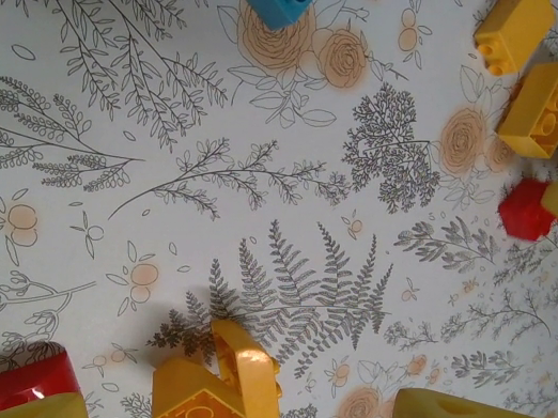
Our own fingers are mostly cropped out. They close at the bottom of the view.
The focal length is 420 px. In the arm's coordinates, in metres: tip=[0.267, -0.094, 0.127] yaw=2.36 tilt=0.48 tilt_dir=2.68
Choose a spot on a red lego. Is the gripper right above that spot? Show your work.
Red lego: pixel (10, 384)
Going straight down, the gripper lands at: (128, 265)
Error right in the image ≈ -0.057 m
Error up in the image ≈ -0.041 m
Image right, in the arm's axes = (cos(yaw), sin(yaw)) = (cos(2.36), sin(2.36)) = (-0.710, 0.704)
Image up, in the arm's axes = (-sin(yaw), cos(yaw)) = (-0.704, -0.710)
Move = error right × image right + error up × image up = -0.057 × (-0.710, 0.704) + (-0.041) × (-0.704, -0.710) = (0.069, -0.011) m
Target = tip + move = (0.267, -0.094) + (0.069, -0.011) = (0.336, -0.105) m
Length of the move = √(0.069² + (-0.011)²) = 0.070 m
Lined up (within 0.02 m)? 0.070 ≥ 0.02, so no
